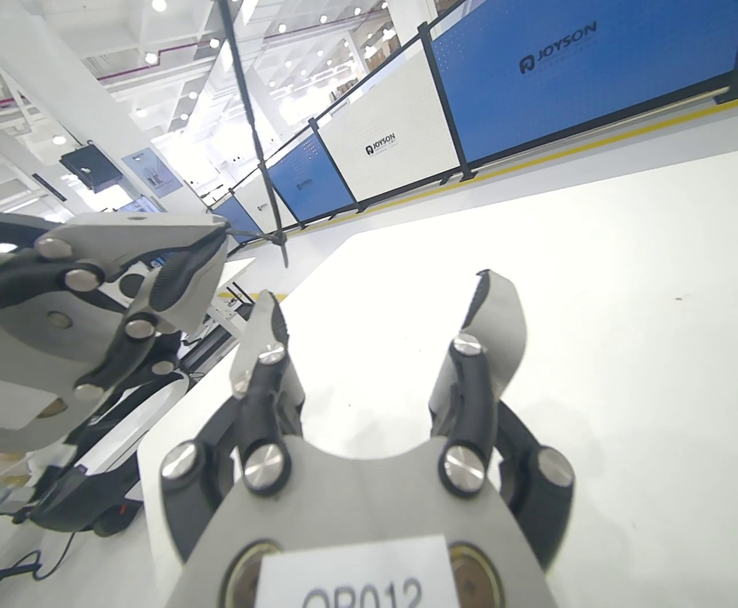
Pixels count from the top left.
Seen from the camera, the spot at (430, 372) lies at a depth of 9.7 inches.
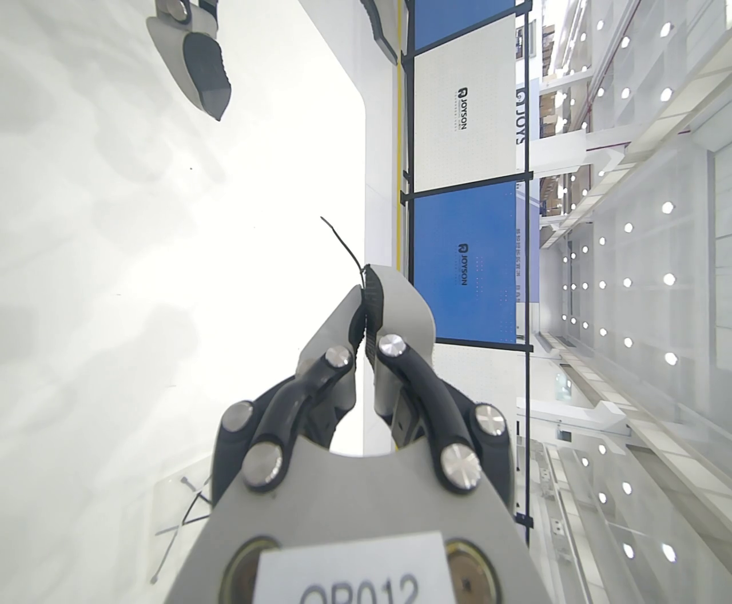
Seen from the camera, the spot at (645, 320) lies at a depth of 186.6 inches.
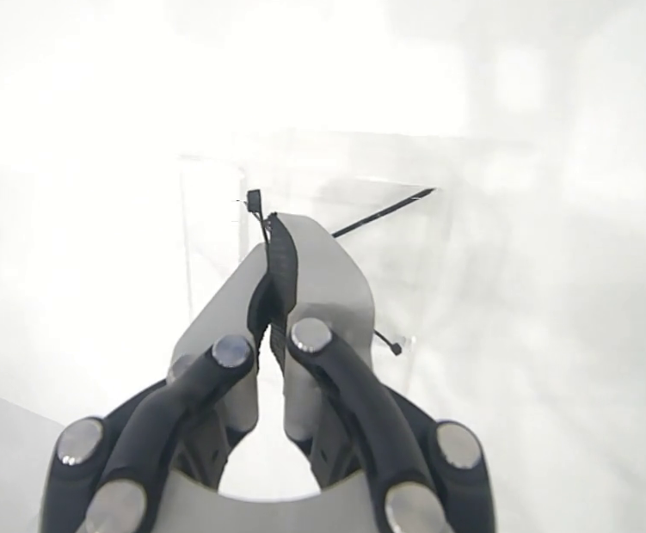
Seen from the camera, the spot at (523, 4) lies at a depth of 5.0 inches.
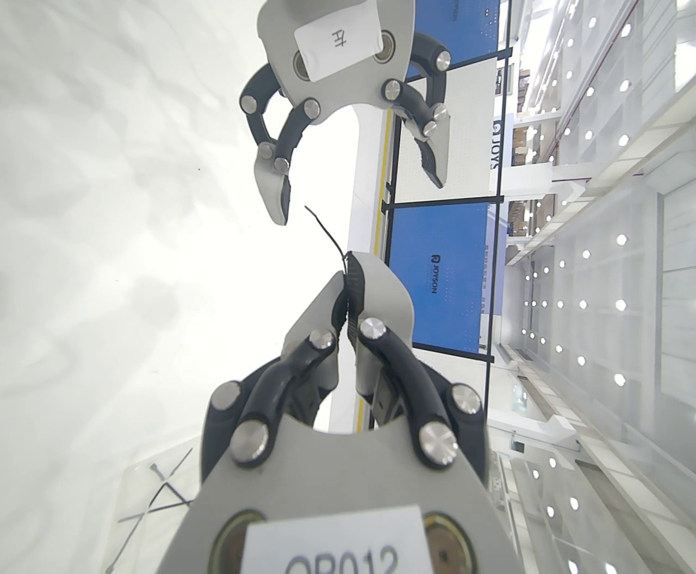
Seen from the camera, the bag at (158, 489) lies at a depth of 10.2 inches.
